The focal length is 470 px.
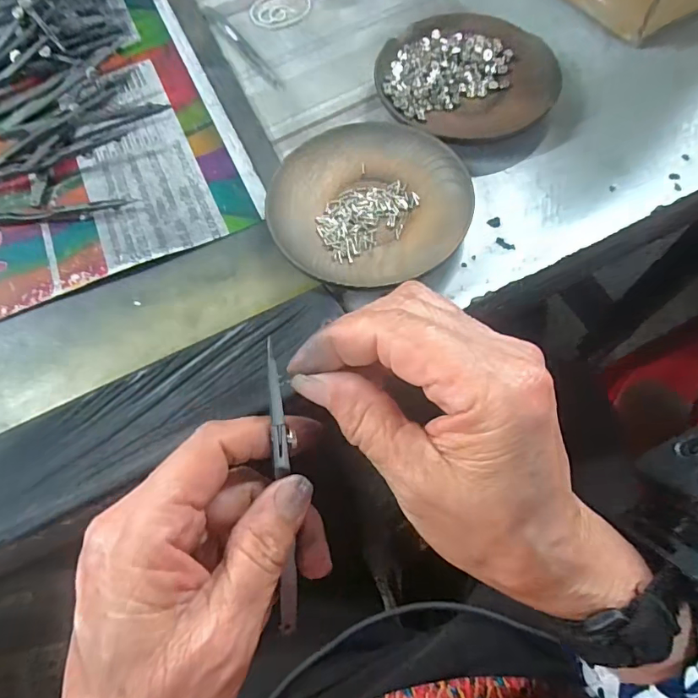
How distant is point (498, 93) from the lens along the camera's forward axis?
0.312 metres

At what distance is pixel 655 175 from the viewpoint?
28.7 cm

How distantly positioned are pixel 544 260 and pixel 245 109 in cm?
22.1

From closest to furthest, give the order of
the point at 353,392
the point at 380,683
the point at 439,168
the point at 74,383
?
the point at 353,392 < the point at 74,383 < the point at 439,168 < the point at 380,683

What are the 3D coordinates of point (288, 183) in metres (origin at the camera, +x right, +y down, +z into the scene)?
(-0.036, -0.098, 0.281)

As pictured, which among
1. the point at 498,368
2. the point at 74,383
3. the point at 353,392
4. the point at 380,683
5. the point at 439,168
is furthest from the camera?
the point at 380,683

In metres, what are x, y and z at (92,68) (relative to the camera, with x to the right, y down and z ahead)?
(-0.182, -0.199, 0.336)

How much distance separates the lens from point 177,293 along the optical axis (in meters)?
0.265

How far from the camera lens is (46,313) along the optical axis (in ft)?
0.866

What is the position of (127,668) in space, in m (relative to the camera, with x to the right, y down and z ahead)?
(-0.061, 0.088, 0.130)

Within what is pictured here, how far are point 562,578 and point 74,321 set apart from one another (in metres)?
0.262

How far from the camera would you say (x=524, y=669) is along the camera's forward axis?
0.307m

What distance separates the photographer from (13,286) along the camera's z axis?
27.2 cm

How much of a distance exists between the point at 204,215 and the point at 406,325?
0.191 meters

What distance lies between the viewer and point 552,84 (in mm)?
304

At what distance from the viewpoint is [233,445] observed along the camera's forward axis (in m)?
0.164

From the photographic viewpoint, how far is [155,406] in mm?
230

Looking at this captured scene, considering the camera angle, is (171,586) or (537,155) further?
(537,155)

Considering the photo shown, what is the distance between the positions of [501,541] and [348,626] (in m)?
0.232

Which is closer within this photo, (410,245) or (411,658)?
(410,245)

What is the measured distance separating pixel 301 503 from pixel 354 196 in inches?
7.31

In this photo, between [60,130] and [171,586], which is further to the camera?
[60,130]

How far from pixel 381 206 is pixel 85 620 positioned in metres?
0.235
